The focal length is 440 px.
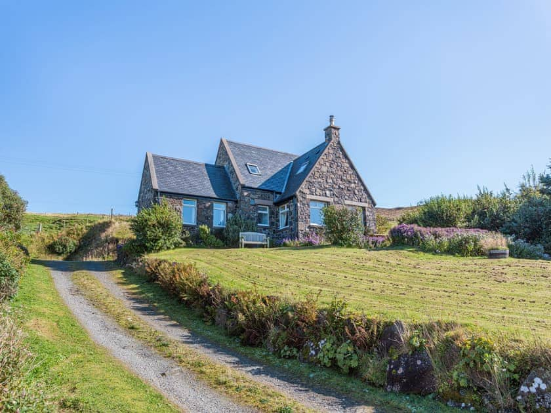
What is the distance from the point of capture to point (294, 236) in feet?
89.6

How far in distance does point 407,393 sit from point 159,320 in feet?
26.4

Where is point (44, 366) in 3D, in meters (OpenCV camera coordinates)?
(-4.41, 3.05, 8.41)

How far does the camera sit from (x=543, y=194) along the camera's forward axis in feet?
88.6

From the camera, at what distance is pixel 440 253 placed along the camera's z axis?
21484 mm

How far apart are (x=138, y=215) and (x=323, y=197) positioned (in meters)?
11.6

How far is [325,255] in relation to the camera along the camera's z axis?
20875 millimetres

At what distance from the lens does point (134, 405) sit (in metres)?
7.43

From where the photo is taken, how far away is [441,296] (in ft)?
41.1

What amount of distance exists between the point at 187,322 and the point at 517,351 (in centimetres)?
914

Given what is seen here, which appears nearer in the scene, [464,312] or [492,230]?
[464,312]

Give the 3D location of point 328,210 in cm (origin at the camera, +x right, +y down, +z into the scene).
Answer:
(308, 21, 2539)

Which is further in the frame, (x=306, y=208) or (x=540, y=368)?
(x=306, y=208)

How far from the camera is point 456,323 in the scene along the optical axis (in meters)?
8.84

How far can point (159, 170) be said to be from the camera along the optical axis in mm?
29062

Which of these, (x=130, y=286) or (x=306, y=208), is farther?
(x=306, y=208)

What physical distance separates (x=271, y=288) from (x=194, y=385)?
5.67m

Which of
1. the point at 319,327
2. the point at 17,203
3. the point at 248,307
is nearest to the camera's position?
the point at 319,327

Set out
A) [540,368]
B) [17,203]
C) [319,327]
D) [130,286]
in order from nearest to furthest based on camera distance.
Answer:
[540,368], [319,327], [130,286], [17,203]

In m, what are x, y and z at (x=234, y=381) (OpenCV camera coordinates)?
(-0.82, 3.53, 8.85)

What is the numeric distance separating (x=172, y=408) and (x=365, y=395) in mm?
3545

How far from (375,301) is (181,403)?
614 centimetres

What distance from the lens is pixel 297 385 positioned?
8.82 meters
